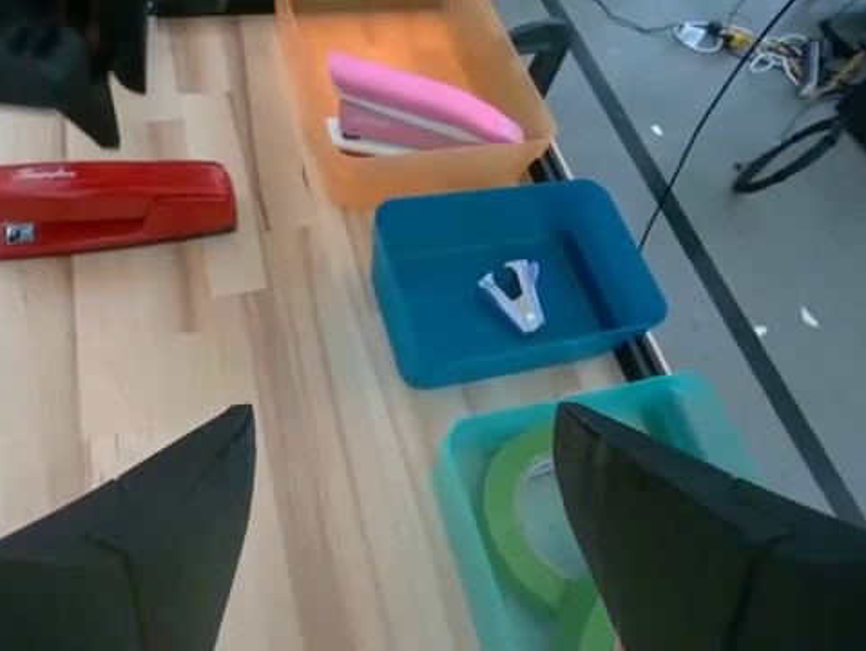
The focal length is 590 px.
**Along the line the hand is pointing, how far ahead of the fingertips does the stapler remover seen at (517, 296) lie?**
Approximately 340 mm.

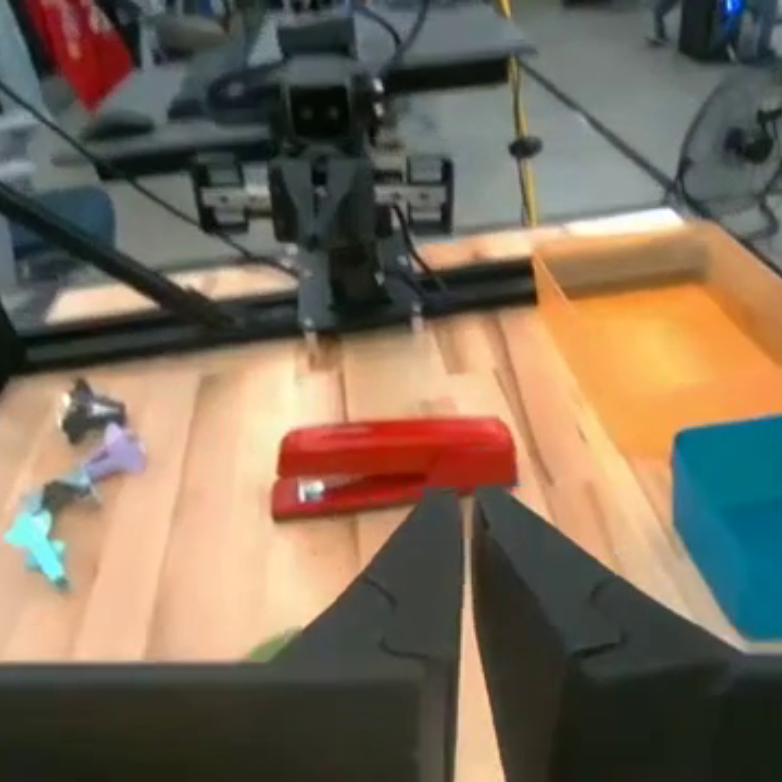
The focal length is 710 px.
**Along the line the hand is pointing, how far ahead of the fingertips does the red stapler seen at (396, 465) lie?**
Approximately 355 mm.

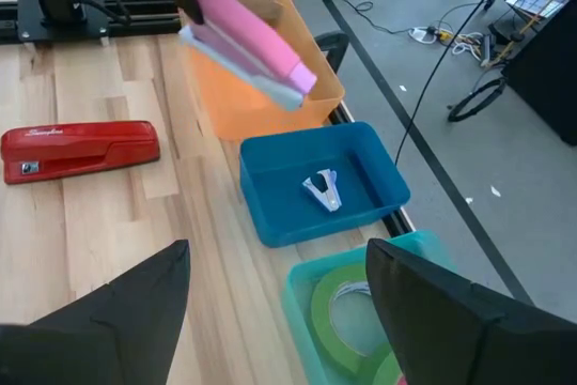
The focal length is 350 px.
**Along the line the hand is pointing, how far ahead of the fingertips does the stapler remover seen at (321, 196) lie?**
Approximately 329 mm.

